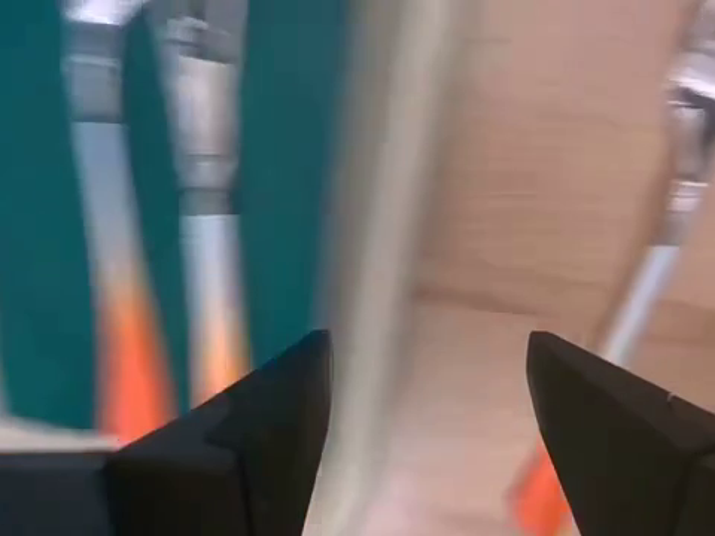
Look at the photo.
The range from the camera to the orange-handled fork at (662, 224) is 12.9 centimetres.
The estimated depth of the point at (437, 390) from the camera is 16.0 centimetres.
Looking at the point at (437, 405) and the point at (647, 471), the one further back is the point at (437, 405).
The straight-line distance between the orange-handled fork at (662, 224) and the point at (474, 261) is 5.3 centimetres.
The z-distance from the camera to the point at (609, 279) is 13.7 centimetres.
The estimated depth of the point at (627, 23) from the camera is 11.6 centimetres.
